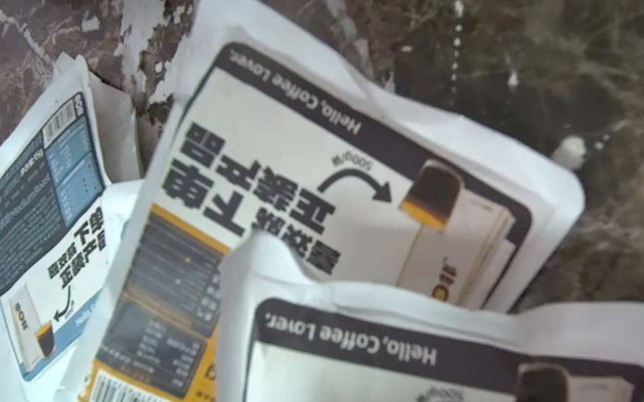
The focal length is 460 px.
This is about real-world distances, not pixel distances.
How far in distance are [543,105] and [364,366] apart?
73 millimetres

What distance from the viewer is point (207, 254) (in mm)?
112

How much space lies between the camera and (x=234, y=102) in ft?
0.381

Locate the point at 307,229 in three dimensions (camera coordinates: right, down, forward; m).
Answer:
(-0.003, 0.007, 0.110)

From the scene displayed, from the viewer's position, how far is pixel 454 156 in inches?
4.26

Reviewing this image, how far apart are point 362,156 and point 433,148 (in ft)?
0.056

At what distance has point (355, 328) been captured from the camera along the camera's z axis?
81mm

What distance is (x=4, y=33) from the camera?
0.354 metres

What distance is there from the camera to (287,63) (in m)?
0.119

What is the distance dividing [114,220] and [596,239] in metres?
0.175

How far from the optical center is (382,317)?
8.3 cm

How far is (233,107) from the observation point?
0.380 feet

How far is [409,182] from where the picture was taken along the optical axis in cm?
10.9

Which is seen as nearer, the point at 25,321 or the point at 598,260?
the point at 598,260

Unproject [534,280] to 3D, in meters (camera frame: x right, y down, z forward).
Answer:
(0.051, 0.018, 0.103)

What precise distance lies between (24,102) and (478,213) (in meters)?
0.316

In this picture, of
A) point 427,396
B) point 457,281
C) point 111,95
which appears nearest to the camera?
point 427,396

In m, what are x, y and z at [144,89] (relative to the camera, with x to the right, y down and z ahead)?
(-0.079, -0.045, 0.226)

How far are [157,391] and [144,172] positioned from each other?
0.411ft

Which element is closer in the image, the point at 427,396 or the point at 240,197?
the point at 427,396

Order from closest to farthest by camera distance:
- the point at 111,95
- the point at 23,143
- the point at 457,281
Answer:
the point at 457,281 → the point at 111,95 → the point at 23,143

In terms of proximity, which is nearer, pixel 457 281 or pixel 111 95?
pixel 457 281
